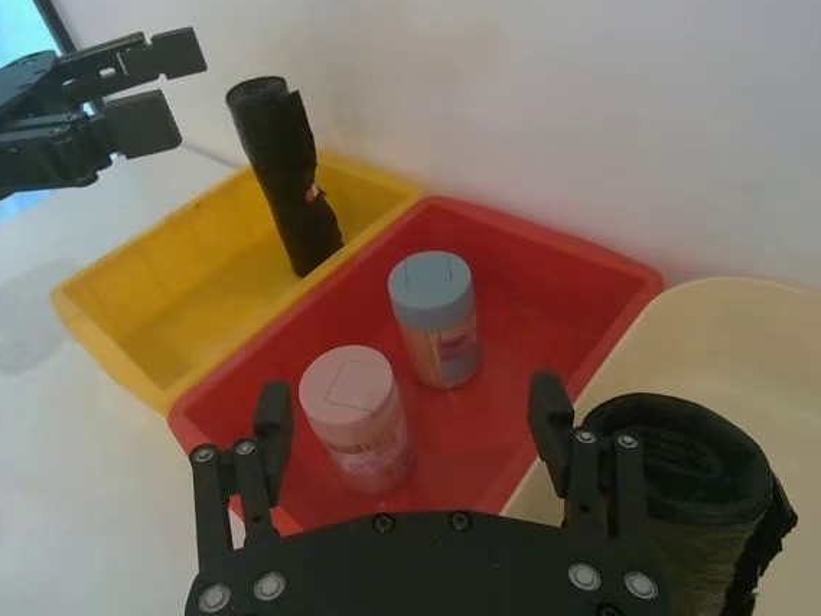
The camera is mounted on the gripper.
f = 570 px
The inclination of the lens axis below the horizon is 46°.
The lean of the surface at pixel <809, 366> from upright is 7°.
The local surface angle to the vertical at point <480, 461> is 88°.
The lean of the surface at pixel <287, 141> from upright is 6°.
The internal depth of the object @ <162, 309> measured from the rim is 0.069 meters.
